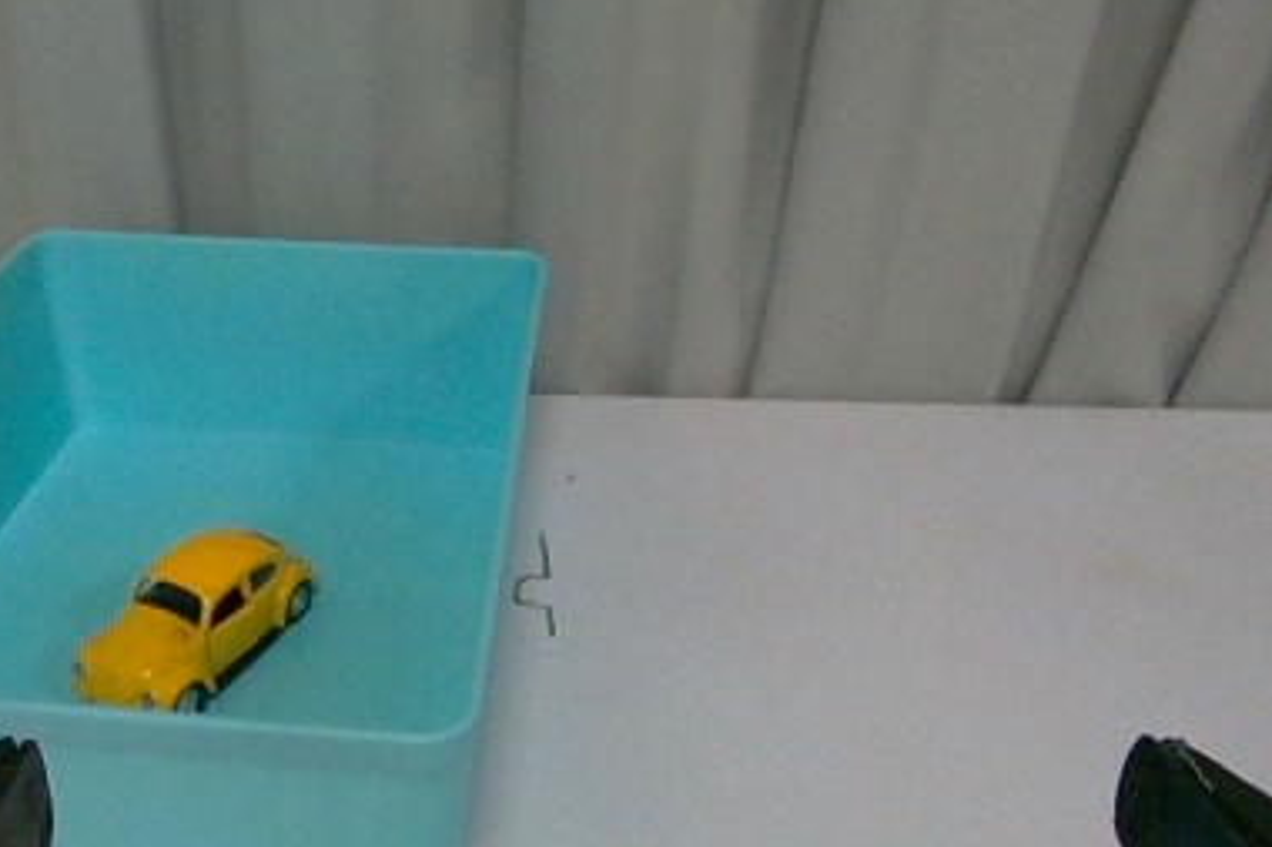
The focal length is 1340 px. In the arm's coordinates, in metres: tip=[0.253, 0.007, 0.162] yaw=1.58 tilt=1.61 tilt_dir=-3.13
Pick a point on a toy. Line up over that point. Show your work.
Toy: pixel (199, 617)
Spot straight below the gripper: below the image
Error right in the image ~ -0.087 m
Error up in the image ~ 0.294 m
Image right, in the arm's axes = (cos(yaw), sin(yaw)) = (cos(1.58), sin(1.58)) = (-0.009, 1.000)
Image up, in the arm's axes = (-sin(yaw), cos(yaw)) = (-1.000, -0.009)
Move = error right * image right + error up * image up = -0.087 * (-0.009, 1.000) + 0.294 * (-1.000, -0.009) = (-0.293, -0.090) m
Goal = tip + move = (0.253, 0.007) + (-0.293, -0.090) = (-0.040, -0.083) m
Length of the move = sqrt((-0.293)**2 + (-0.090)**2) = 0.307 m
Lined up to begin with (within 0.02 m)? 0.307 >= 0.02, so no
